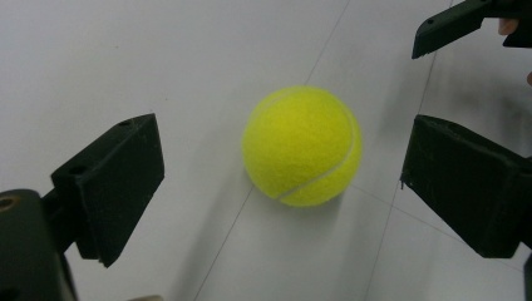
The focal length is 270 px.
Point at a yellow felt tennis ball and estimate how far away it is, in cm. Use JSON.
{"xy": [301, 139], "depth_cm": 12.8}
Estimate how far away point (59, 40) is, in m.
0.196
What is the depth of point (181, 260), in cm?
15.7
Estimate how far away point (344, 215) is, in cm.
18.3
